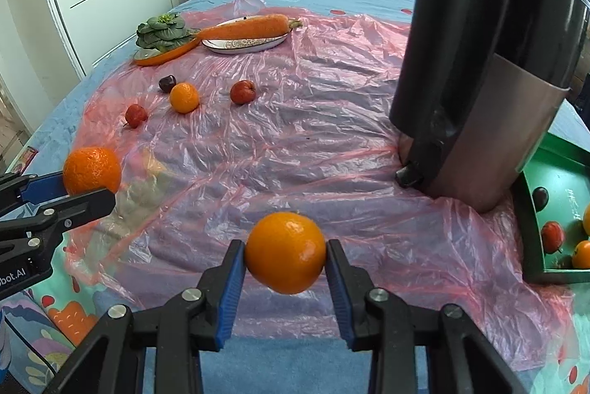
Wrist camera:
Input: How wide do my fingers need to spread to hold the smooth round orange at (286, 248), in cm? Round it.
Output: Around 4 centimetres across.
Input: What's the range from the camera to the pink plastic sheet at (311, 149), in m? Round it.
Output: I'd estimate 0.26 metres.
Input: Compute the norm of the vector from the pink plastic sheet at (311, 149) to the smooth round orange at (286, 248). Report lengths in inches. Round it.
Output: About 7 inches apart.
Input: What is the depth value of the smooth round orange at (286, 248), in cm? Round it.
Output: Approximately 10 centimetres.
